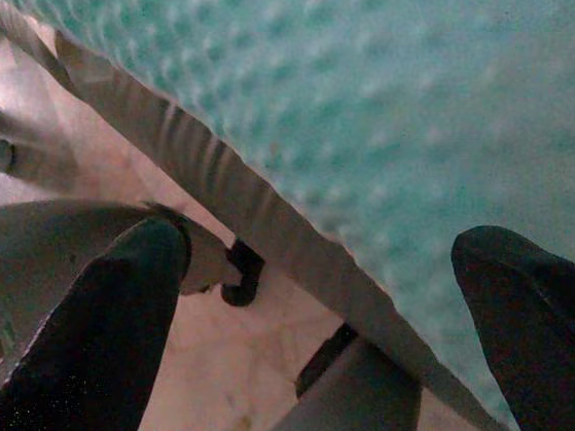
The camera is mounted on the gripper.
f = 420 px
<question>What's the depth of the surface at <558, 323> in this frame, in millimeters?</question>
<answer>The camera is 65 millimeters from the surface at <558, 323>.</answer>
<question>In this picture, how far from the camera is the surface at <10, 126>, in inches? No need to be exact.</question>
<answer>I'd estimate 38 inches.</answer>
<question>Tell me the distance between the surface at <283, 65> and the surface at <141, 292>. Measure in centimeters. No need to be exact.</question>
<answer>Around 10 centimeters.</answer>
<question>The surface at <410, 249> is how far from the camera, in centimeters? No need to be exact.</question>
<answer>The surface at <410, 249> sits about 14 centimeters away.</answer>
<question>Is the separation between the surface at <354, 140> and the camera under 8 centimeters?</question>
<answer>no</answer>
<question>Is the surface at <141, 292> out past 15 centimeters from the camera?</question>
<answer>no</answer>
